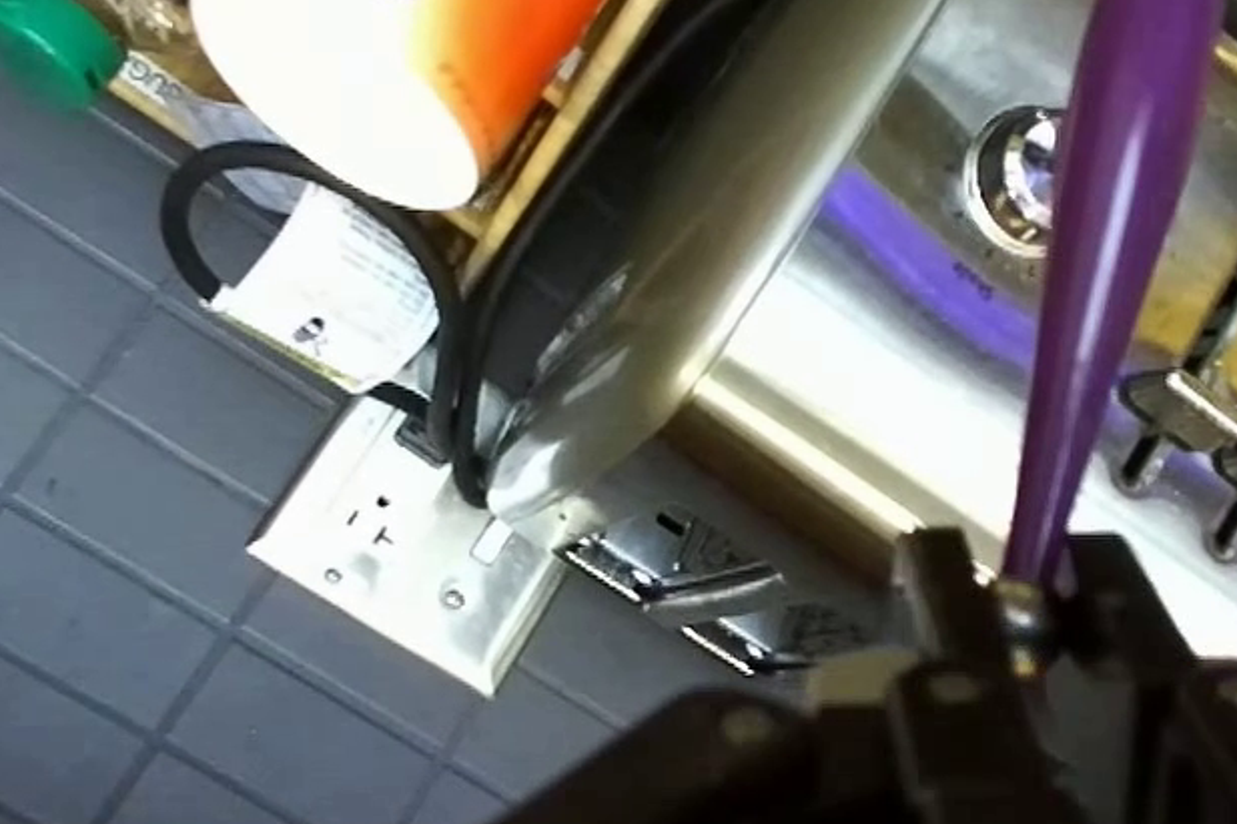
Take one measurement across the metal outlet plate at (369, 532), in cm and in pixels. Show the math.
Real span ≈ 11.3 cm
Opposite edges: (302, 469), (540, 615)
Span in pixels = √((540 − 302)² + (615 − 469)²) = 279 px
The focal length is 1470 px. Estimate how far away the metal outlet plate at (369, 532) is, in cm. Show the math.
Distance = focal length × real span ÷ span in pixels = 1470 × 11.3 ÷ 279 = 59.5 cm
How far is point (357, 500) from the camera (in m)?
0.60
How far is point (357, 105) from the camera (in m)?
0.34
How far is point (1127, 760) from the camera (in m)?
0.15
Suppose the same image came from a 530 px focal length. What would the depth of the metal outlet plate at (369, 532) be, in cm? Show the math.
Distance = focal length × real span ÷ span in pixels = 530 × 11.3 ÷ 279 = 21.5 cm
